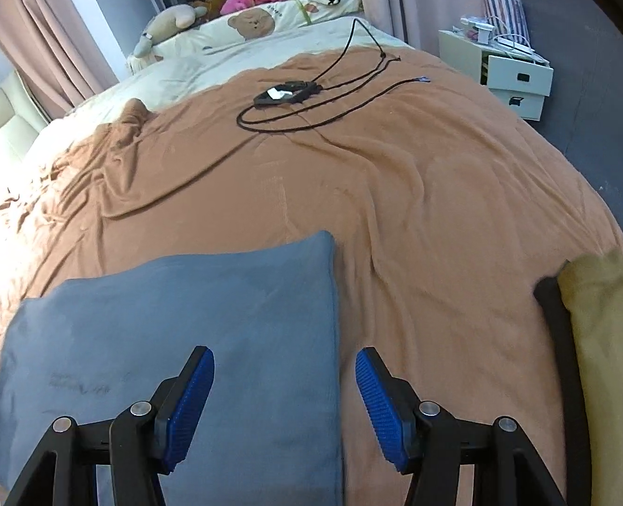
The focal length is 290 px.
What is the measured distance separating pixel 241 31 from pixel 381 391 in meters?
1.569

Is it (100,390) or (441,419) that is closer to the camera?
(441,419)

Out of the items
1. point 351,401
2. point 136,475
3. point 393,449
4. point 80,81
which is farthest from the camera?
point 80,81

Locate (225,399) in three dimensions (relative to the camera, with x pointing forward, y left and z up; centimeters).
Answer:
(21.5, 6.9, -12.1)

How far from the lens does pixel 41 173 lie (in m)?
0.704

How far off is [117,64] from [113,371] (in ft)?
5.437

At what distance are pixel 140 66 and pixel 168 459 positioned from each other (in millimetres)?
1683

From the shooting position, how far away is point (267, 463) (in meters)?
0.174

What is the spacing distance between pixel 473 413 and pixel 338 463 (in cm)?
11.5

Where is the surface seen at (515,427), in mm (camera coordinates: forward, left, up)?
(58, -60, -47)

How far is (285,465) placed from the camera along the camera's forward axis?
0.563 ft

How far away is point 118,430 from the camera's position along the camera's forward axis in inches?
2.11

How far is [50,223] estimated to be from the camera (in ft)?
1.737

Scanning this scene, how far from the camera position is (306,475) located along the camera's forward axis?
6.50 inches

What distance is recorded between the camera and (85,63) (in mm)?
1005

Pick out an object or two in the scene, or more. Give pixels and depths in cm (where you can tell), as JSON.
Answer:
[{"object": "yellowish garment", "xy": [616, 347]}, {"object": "looping cable", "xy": [284, 95]}, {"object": "cream bear-print pillow", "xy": [251, 24], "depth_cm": 110.0}]

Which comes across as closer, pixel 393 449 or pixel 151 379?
pixel 393 449

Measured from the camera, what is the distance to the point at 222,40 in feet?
3.711
